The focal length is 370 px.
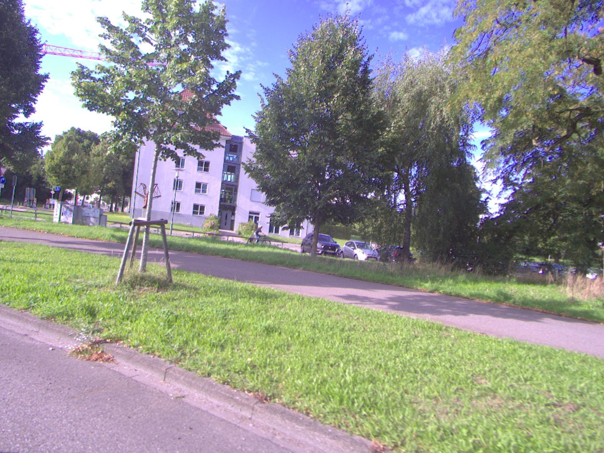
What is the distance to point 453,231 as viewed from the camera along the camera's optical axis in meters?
18.7

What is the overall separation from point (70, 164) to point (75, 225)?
41922 millimetres

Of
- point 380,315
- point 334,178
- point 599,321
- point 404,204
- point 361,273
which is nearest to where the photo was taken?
point 380,315

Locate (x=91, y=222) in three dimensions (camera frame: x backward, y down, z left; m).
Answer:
(-22.84, -0.21, 13.15)

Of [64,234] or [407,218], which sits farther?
[407,218]

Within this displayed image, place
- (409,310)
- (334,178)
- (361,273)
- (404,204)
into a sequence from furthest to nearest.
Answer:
1. (404,204)
2. (334,178)
3. (361,273)
4. (409,310)

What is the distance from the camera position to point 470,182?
18.0 meters

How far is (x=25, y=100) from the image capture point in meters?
10.6

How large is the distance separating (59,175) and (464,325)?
198 feet

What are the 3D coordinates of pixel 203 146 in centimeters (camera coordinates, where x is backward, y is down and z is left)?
(-708, -146, 188)

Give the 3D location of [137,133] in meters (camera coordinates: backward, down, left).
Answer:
(-6.45, -1.57, 2.87)

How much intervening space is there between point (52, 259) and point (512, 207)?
72.9ft

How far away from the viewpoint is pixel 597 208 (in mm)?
16115

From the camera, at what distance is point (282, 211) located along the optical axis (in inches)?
645

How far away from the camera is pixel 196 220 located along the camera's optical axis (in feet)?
155

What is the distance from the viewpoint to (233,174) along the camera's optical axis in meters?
48.8

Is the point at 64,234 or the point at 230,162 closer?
the point at 64,234

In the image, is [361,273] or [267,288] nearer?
[267,288]

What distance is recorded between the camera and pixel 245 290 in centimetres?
768

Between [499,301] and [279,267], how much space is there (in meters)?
6.52

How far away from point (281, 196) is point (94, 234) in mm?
8233

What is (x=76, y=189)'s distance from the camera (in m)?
55.4

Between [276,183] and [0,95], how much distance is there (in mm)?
8995
